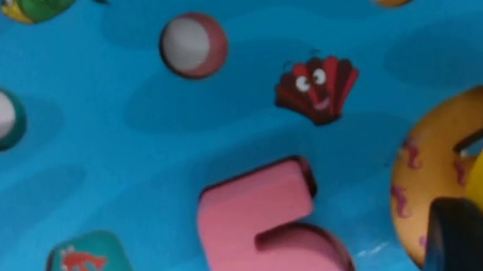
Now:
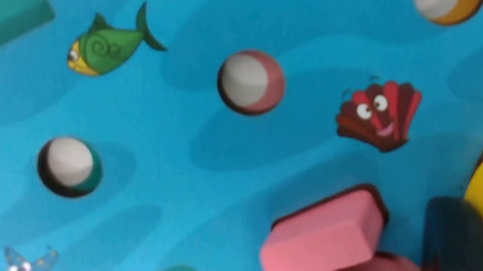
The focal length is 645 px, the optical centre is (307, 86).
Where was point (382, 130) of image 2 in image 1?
[318, 103]
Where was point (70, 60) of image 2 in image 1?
[4, 4]
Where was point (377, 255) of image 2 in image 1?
[303, 228]
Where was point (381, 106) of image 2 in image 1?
[319, 80]
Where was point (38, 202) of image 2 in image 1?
out of view
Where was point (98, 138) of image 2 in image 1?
[25, 91]
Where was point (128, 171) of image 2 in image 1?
[54, 127]
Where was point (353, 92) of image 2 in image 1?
[294, 64]
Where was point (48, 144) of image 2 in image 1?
out of view
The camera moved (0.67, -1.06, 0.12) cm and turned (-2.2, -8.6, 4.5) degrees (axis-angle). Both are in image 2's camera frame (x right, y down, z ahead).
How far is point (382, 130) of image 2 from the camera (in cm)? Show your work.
Match in image 1: (318, 103)
Lens distortion: small
Corrected for the turn = (318, 103) rotated by (2.2, 8.6, -4.5) degrees = (416, 74)
Disparity in y = 74 - 130 = -56 px
Pixels from centre = 74 - 86 = -12 px
Depth = (focal length × move down - pixels from centre × move ahead) / disparity = (645 × (-1.06) - (-12) × 0.12) / (-56) = (-683.7 - (-1.44)) / (-56) = -682.26 / (-56) = 12.2 cm
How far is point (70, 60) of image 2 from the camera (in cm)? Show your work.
Match in image 1: (4, 4)
Lens distortion: small
Corrected for the turn = (4, 4) rotated by (2.2, 8.6, -4.5) degrees = (108, 3)
Disparity in y = 3 - 60 = -57 px
Pixels from centre = 3 - 86 = -83 px
Depth = (focal length × move down - pixels from centre × move ahead) / disparity = (645 × (-1.06) - (-83) × 0.12) / (-57) = (-683.7 - (-9.96)) / (-57) = -673.74 / (-57) = 11.8 cm
